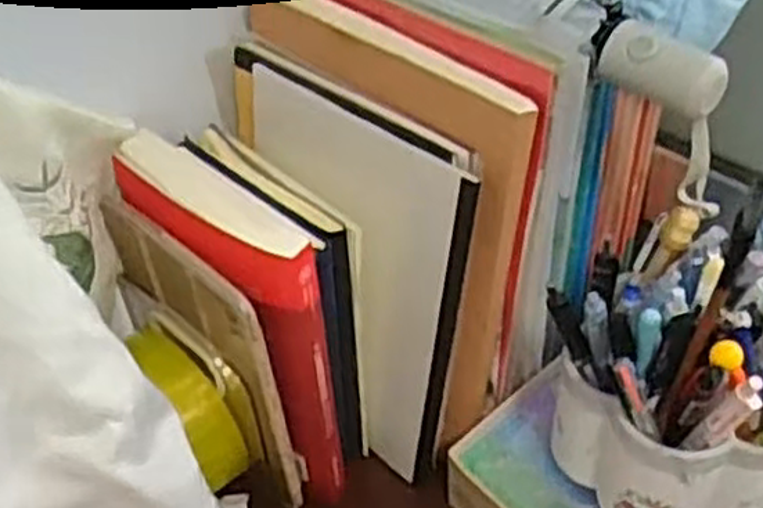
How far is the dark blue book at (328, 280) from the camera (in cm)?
66.9
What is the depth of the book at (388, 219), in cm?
64.9
